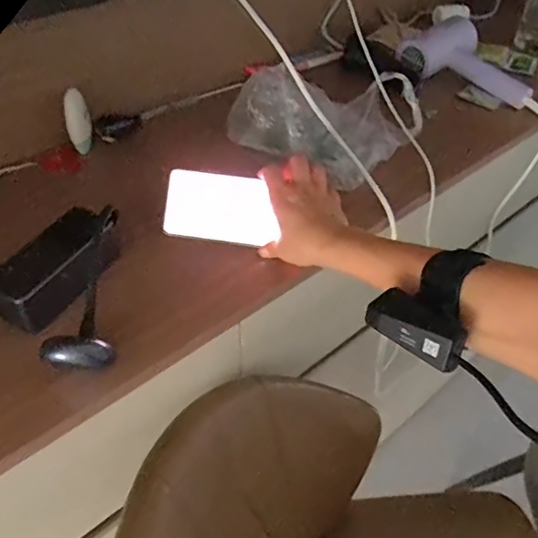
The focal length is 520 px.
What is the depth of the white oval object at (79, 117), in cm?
68.2
